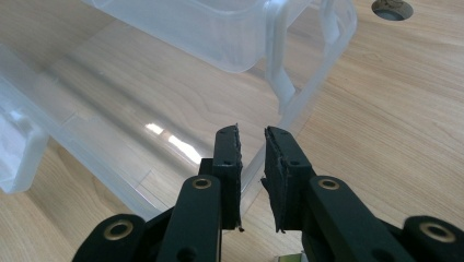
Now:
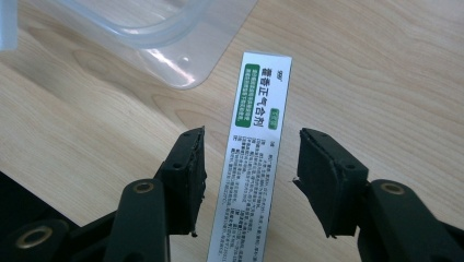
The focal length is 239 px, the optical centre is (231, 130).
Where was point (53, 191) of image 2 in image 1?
out of view
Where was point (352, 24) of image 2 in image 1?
[408, 171]
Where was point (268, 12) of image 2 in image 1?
[309, 151]
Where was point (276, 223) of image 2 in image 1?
out of view
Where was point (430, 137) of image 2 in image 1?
out of view
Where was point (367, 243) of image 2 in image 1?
on the gripper
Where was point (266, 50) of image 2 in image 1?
hidden
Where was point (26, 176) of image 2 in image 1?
out of view
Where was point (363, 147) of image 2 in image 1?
out of view
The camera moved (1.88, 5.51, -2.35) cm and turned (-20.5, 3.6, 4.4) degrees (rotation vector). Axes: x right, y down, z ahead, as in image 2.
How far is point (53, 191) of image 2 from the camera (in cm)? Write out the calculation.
Match in image 1: out of view, so can't triangulate
Depth by eye ≈ 21.7 cm
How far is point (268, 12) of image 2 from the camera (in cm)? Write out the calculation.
Match in image 1: (309, 151)
Lens distortion: small
Corrected for the turn = (309, 151) rotated by (20.5, -3.6, -4.4) degrees = (293, 59)
Disparity in y = 59 − 12 = 47 px
Pixels from centre = 59 − 130 = -71 px
Depth = (focal length × move down − pixels from centre × move ahead) / disparity = (239 × 5.51 − (-71) × (-2.35)) / 47 = (1316.89 − 166.85) / 47 = 1150.04 / 47 = 24.5 cm
